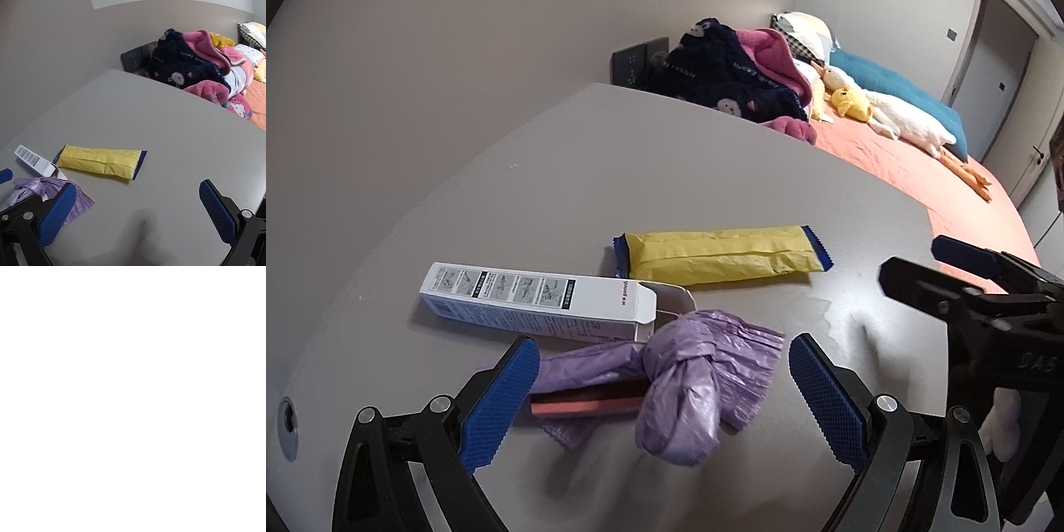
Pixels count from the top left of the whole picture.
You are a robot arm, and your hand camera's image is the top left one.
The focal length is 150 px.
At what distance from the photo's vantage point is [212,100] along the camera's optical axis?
1.026 ft

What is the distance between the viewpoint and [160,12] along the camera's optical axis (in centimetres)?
44.7

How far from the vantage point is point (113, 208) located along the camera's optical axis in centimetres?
16.7

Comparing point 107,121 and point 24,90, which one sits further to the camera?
point 24,90

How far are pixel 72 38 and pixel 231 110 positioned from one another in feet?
1.823

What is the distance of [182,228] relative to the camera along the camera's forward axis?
0.435ft

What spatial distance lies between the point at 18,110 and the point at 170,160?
40.5cm

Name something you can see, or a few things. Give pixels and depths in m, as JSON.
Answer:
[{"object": "yellow wrapper", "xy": [99, 162], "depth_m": 0.199}, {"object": "white carton", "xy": [35, 163], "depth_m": 0.214}, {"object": "purple trash bag", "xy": [39, 191], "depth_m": 0.152}]

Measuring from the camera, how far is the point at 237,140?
187 millimetres

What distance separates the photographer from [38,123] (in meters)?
0.356

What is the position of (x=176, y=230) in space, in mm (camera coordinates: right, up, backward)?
(47, -105, -132)

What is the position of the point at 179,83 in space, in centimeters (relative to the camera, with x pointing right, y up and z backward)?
(13.5, 14.9, -41.3)

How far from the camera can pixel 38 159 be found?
219mm

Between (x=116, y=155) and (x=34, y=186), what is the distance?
119 mm

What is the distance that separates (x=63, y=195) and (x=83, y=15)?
44.4 centimetres

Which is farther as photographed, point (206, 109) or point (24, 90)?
point (24, 90)

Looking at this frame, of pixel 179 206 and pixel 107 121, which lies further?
pixel 107 121

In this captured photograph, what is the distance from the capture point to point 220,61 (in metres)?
0.348
